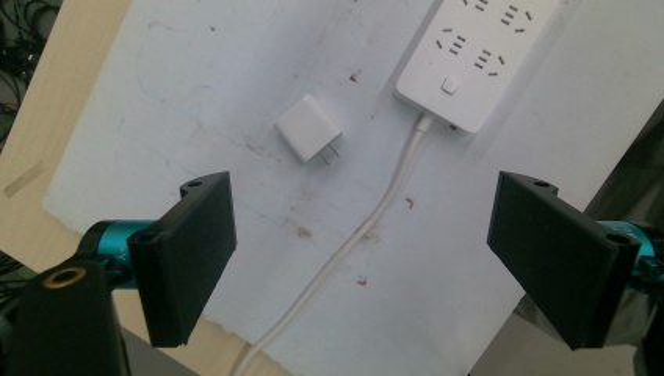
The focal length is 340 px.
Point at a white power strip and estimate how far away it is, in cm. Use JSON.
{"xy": [483, 33], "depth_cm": 29.4}
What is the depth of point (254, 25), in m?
0.342
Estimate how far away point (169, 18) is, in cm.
35.1
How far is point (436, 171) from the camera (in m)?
0.337
